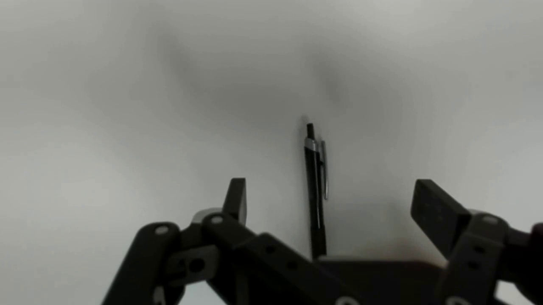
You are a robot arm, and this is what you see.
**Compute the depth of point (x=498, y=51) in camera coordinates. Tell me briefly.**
Point (x=498, y=51) has a depth from the camera of 19.7 centimetres.

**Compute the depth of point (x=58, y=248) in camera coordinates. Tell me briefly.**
Point (x=58, y=248) has a depth from the camera of 28.7 centimetres.

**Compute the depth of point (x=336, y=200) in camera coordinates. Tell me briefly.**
Point (x=336, y=200) has a depth from the camera of 24.0 centimetres.

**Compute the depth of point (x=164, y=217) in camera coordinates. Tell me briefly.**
Point (x=164, y=217) has a depth from the camera of 26.3 centimetres.

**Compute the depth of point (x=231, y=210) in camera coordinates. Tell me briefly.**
Point (x=231, y=210) has a depth from the camera of 12.6 centimetres.

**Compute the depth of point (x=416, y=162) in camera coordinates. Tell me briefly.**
Point (x=416, y=162) has a depth from the camera of 22.4 centimetres.

